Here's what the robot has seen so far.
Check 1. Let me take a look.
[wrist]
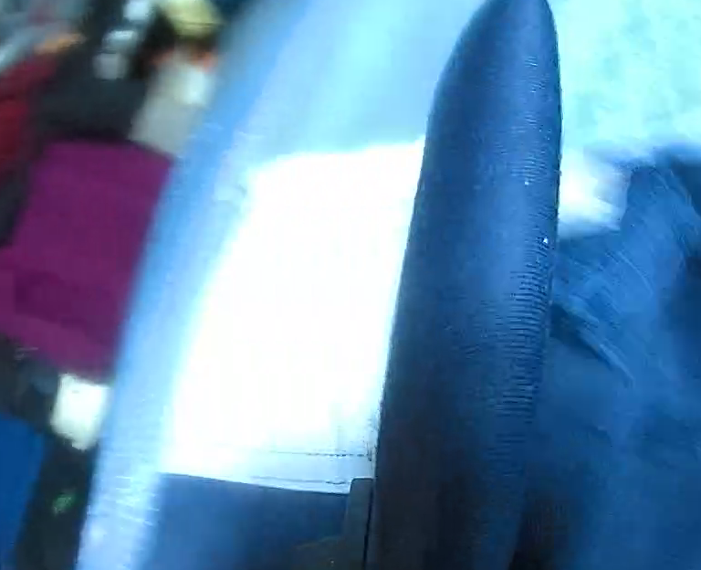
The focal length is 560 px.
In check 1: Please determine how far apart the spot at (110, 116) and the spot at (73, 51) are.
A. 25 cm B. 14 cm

A

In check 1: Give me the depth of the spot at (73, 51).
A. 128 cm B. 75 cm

A

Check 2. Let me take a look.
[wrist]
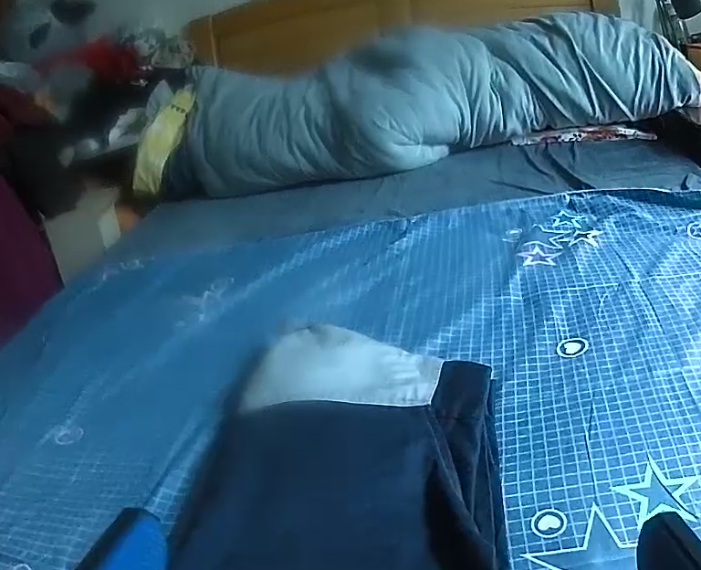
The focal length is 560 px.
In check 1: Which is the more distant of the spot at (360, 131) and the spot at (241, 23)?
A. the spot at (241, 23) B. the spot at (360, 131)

A

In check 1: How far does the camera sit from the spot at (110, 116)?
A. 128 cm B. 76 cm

A

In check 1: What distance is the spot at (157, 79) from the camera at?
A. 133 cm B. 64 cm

A

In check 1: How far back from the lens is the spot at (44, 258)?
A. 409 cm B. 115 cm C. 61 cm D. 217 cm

B

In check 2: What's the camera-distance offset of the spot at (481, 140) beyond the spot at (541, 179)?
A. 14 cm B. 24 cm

B

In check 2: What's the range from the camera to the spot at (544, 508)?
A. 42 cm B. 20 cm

A

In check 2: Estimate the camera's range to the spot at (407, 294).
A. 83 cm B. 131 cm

A

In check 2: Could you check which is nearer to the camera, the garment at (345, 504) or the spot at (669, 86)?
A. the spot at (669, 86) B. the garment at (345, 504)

B

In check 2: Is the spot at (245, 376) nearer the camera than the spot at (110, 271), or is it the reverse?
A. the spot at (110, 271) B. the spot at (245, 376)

B

